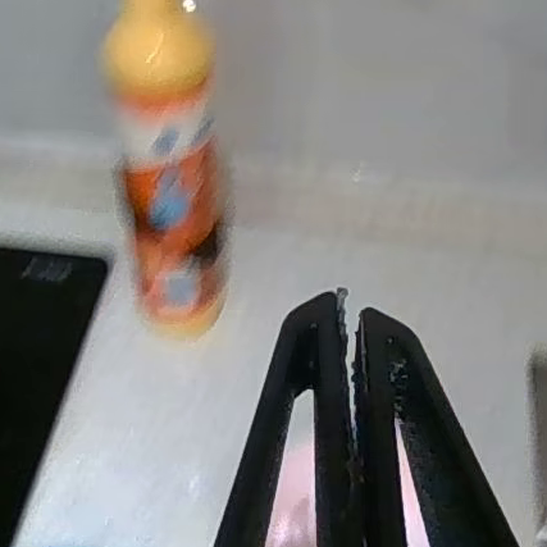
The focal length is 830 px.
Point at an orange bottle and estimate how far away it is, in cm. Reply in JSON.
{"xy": [158, 45], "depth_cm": 40.3}
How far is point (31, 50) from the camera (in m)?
0.563
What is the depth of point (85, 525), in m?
0.458
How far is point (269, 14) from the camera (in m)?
0.528
